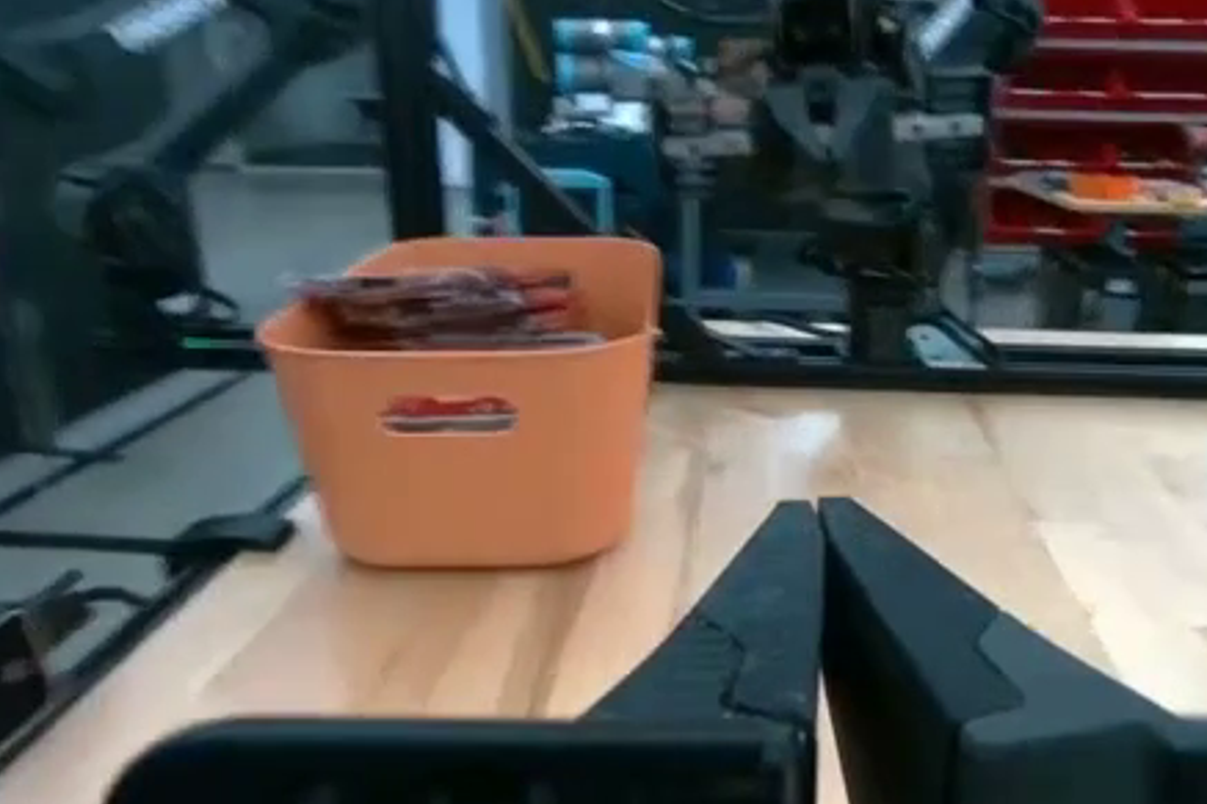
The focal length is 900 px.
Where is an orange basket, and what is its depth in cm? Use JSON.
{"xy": [470, 446], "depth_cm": 40.4}
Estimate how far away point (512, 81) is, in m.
3.785
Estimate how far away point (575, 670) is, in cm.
36.9
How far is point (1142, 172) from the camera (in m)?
3.350
